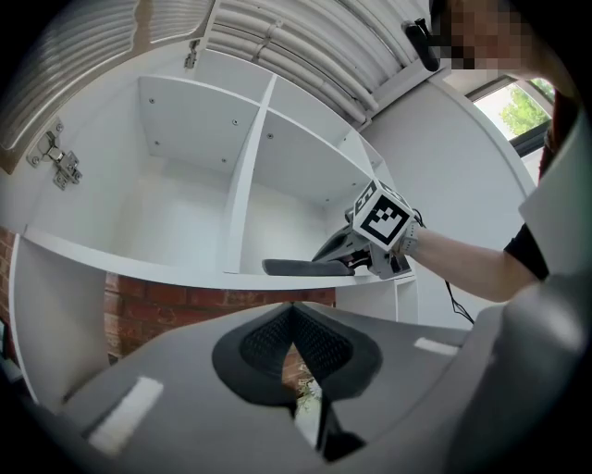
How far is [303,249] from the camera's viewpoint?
492 mm

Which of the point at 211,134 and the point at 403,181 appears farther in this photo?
the point at 403,181

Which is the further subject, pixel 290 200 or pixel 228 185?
pixel 290 200

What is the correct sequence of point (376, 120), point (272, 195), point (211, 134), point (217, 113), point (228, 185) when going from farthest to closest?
point (376, 120)
point (272, 195)
point (228, 185)
point (211, 134)
point (217, 113)

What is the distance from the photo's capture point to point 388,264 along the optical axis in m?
0.21

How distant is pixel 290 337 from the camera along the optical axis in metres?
0.10

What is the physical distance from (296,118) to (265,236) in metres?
0.52

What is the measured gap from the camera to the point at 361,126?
3.467 feet

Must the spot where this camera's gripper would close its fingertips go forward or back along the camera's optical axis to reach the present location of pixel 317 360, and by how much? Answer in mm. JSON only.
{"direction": "back", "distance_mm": 36}

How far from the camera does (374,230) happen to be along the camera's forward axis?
17.4cm

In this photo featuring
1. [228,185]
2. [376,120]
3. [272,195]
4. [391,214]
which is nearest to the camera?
[391,214]

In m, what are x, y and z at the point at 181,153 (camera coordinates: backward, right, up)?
(-0.296, -0.315, 0.231)

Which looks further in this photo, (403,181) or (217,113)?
(403,181)

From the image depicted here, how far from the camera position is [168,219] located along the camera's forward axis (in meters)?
0.29

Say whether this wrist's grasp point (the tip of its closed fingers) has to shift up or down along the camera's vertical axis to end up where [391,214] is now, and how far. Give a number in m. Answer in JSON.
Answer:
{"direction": "up", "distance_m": 0.081}

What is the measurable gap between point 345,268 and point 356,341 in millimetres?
186

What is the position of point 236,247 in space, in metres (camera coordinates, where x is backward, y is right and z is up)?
(-0.133, -0.057, -0.012)

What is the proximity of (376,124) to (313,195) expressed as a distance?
4.562 ft

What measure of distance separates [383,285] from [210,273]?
42.6 centimetres

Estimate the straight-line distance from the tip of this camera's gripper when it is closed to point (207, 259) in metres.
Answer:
0.31

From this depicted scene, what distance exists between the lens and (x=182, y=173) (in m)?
0.32

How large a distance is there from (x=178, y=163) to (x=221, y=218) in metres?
0.22

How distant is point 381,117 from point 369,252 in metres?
1.69

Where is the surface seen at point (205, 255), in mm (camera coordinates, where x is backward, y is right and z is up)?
(-323, -226, -53)

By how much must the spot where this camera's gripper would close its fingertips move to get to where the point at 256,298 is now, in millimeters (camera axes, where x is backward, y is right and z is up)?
(-307, -127, -149)

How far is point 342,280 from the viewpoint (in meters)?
0.20

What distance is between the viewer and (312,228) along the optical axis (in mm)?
540
